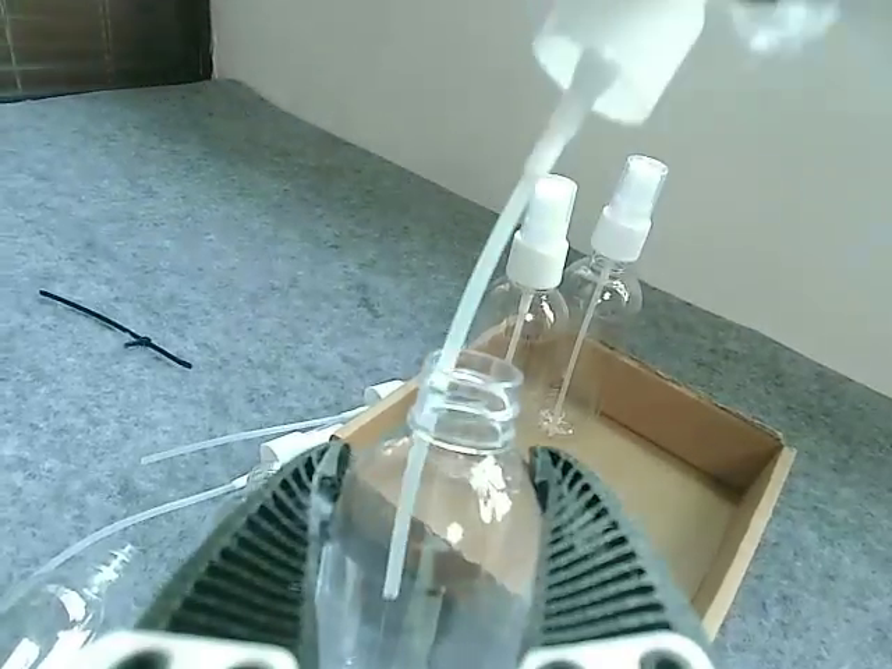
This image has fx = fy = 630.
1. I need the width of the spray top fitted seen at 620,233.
17 millimetres
